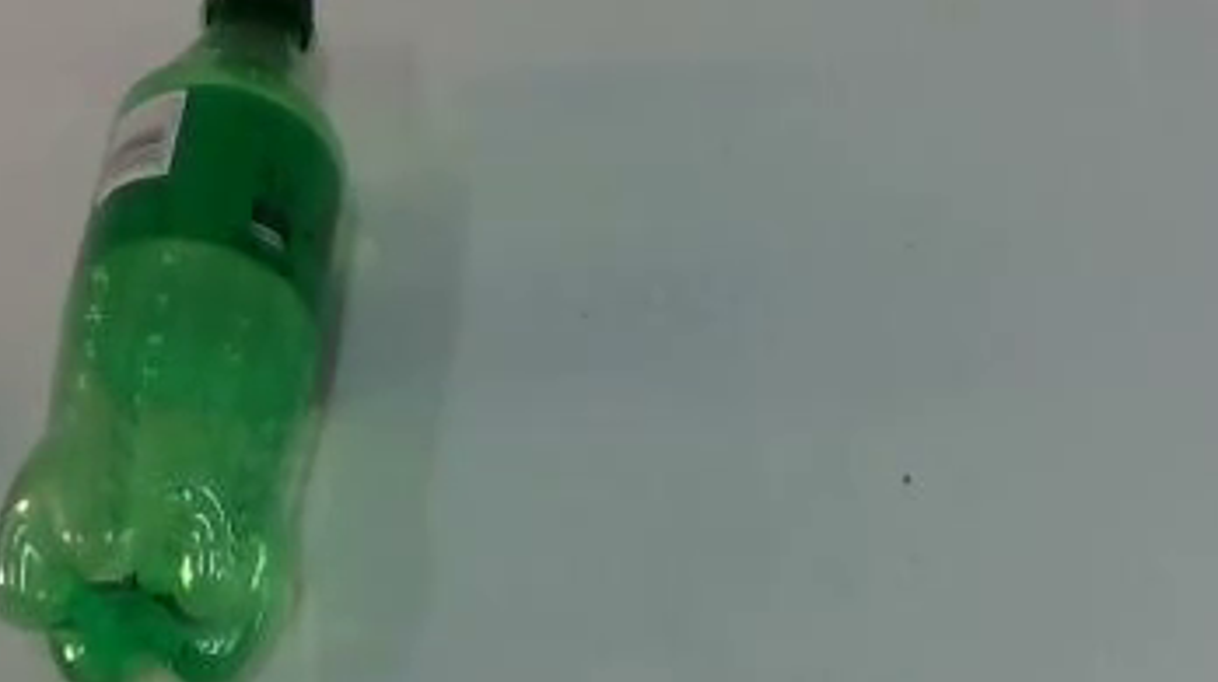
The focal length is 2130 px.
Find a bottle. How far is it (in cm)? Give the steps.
Location: (145, 540)
Edges: (72, 292), (321, 364)
Size in pixels = sqrt((321 - 72)**2 + (364 - 292)**2) = 259 px
True size ~ 5.9 cm
Distance from the camera = focal length * true size / size in pixels = 2130 * 5.9 / 259 = 48.5 cm
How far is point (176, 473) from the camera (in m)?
0.48
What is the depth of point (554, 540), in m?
0.52
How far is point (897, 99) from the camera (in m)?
0.63
